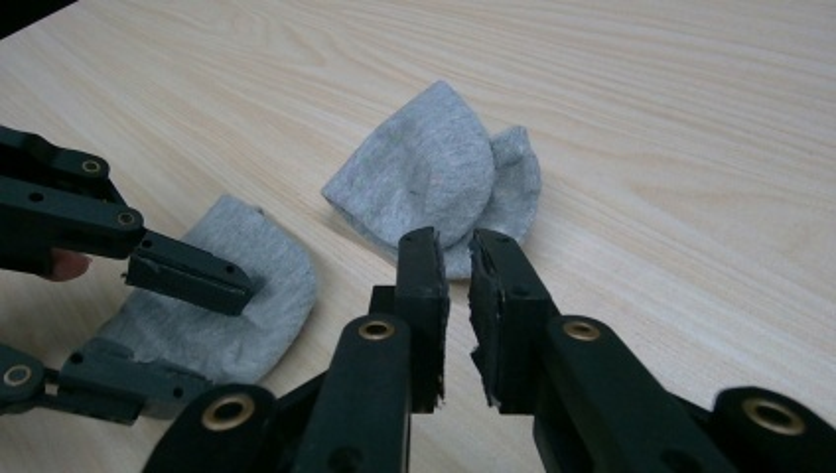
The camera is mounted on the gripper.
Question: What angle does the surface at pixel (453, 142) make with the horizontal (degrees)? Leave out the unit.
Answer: 10

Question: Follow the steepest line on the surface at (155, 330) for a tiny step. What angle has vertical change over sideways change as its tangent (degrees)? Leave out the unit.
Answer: 4

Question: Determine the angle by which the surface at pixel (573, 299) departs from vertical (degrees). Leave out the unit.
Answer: 90

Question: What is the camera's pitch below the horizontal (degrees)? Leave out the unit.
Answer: 54

